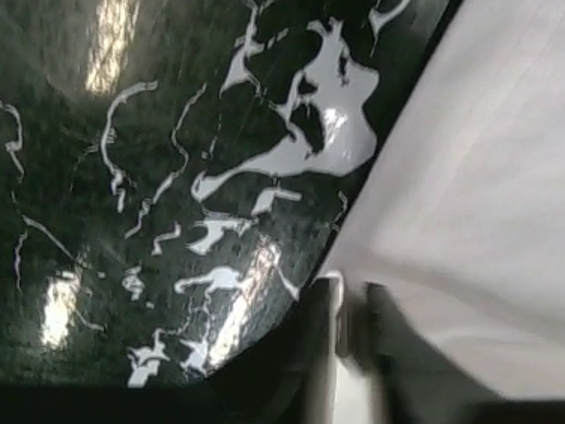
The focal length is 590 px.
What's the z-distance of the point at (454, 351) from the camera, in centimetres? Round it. 19
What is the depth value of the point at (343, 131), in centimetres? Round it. 14
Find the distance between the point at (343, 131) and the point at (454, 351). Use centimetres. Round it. 9
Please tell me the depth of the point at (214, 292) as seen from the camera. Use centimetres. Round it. 18
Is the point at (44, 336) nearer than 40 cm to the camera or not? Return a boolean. True
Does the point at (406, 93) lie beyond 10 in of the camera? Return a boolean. False
